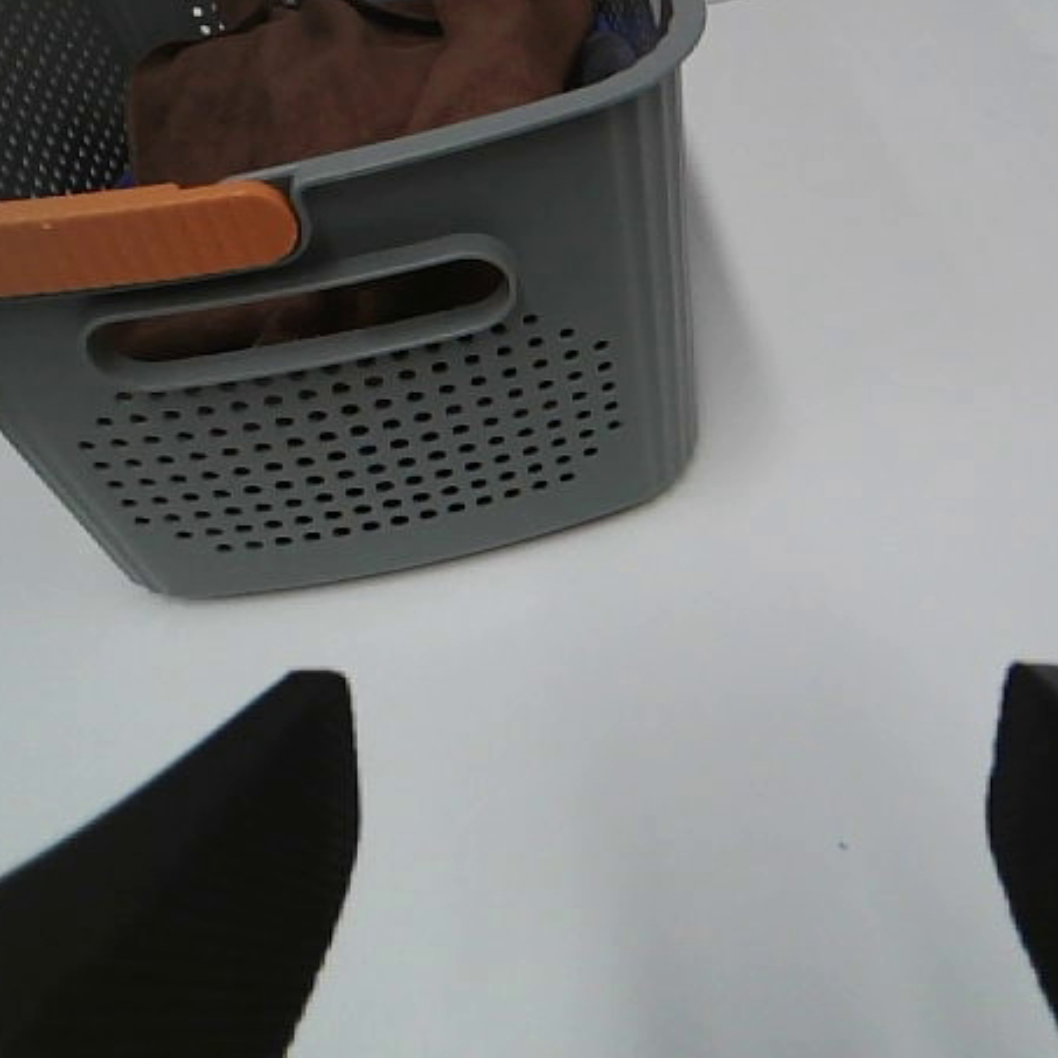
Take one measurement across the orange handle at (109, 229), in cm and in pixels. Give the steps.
True size ≈ 2.5 cm
Edges: (106, 192), (115, 285)
Size in the image = √((115 - 106)² + (285 - 192)²) = 93 px
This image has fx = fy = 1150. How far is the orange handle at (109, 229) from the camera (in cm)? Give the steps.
Distance = focal length · true size / size in the image = 1150 · 2.5 / 93 = 30.9 cm
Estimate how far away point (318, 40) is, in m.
0.486
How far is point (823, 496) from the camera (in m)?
0.457
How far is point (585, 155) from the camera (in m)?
0.316
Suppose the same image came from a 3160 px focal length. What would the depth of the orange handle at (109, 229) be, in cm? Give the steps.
Distance = focal length · true size / size in the image = 3160 · 2.5 / 93 = 84.9 cm
